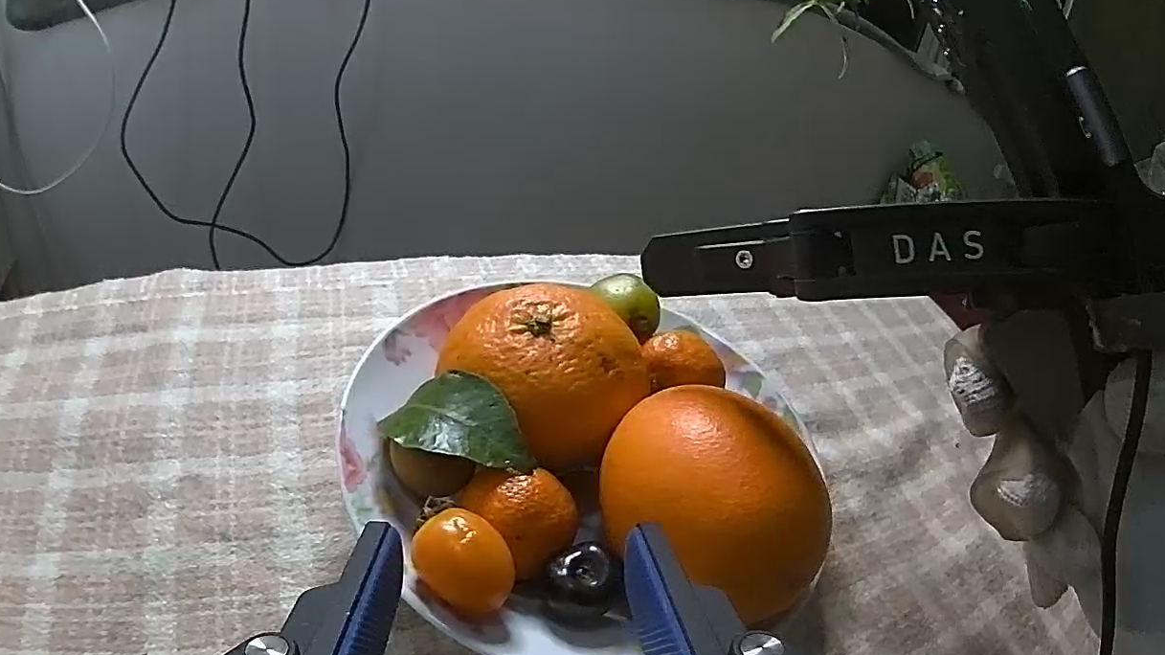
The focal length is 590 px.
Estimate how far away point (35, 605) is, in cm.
14.1
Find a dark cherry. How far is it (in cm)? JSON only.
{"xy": [581, 570], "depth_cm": 15.9}
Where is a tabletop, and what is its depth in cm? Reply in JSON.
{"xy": [48, 439], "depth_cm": 18.7}
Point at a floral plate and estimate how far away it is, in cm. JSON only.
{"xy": [359, 419], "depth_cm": 18.8}
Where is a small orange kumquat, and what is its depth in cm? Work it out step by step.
Position in the image: (461, 560)
Endpoints: (417, 529), (509, 594)
Apparent span = sqrt((509 - 417)^2 + (594 - 529)^2) = 113 px
Actual span ≈ 3.0 cm
Distance = focal length * actual span / apparent span = 590 * 3.0 / 113 = 15.7 cm
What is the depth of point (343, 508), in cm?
19.9
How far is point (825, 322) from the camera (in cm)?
34.9
